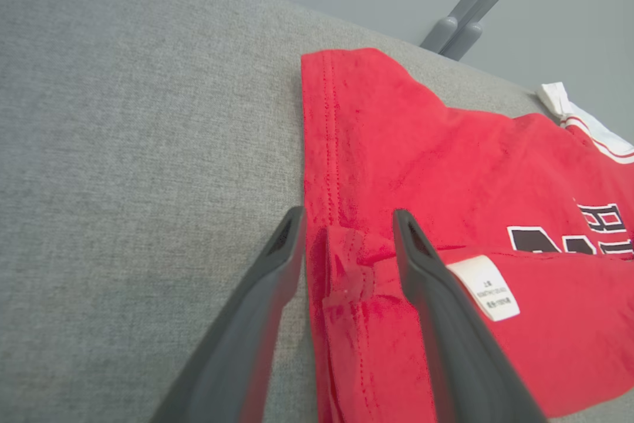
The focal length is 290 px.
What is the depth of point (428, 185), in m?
0.172
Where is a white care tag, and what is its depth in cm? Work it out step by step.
Position in the image: (501, 298)
Edges: (465, 259), (511, 316)
Size in the image = √((511 - 465)² + (316 - 259)²) = 73 px
Physical size ≈ 3.9 cm
Distance from the camera = focal length × physical size / size in the image = 290 × 3.9 / 73 = 15.5 cm
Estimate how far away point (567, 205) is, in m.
0.210
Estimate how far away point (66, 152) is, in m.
0.110
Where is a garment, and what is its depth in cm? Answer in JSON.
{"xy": [509, 185], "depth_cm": 19.5}
